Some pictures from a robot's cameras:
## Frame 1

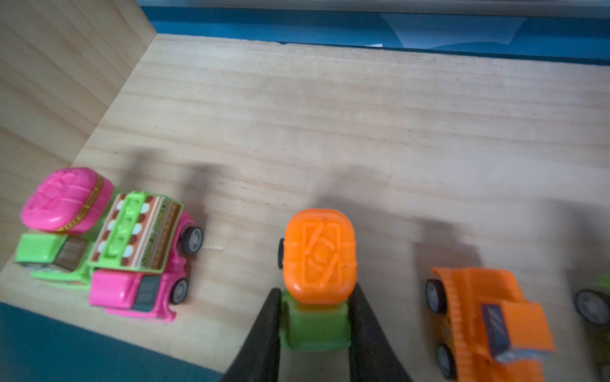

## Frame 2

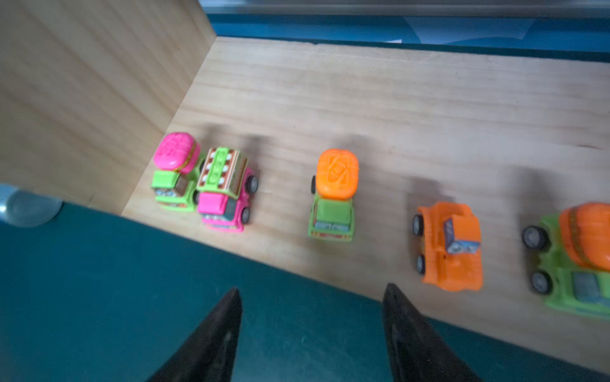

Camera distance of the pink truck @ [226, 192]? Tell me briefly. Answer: The pink truck @ [226, 192] is at a depth of 139 mm.
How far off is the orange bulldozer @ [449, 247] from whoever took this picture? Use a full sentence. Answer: The distance from the camera to the orange bulldozer @ [449, 247] is 114 mm.
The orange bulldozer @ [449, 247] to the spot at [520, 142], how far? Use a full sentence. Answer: Taking depth into account, the orange bulldozer @ [449, 247] and the spot at [520, 142] are 105 mm apart.
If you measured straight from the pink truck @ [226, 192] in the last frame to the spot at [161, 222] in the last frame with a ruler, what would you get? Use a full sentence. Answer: The distance of the pink truck @ [226, 192] in the last frame from the spot at [161, 222] in the last frame is about 76 mm.
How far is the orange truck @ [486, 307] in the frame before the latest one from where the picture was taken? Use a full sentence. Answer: The scene depth at the orange truck @ [486, 307] in the frame before the latest one is 77 mm.
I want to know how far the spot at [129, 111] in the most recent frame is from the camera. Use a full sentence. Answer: Judging by eye, the spot at [129, 111] in the most recent frame is 159 mm from the camera.
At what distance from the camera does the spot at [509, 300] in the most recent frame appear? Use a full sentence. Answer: Looking through the camera, the spot at [509, 300] in the most recent frame is about 123 mm away.
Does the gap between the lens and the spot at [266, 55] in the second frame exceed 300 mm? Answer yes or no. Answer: No.
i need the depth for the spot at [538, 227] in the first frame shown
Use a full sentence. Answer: The distance from the camera to the spot at [538, 227] in the first frame shown is 107 mm.
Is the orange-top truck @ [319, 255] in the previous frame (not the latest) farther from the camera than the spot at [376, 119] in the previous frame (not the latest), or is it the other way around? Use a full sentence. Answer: Comparing the orange-top truck @ [319, 255] in the previous frame (not the latest) with the spot at [376, 119] in the previous frame (not the latest), the object at greater depth is the spot at [376, 119] in the previous frame (not the latest).
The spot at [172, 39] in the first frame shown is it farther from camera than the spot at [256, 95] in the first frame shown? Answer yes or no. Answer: Yes.
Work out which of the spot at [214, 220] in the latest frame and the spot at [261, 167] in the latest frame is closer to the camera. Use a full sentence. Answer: Measured from the camera, the closer of the spot at [214, 220] in the latest frame and the spot at [261, 167] in the latest frame is the spot at [214, 220] in the latest frame.
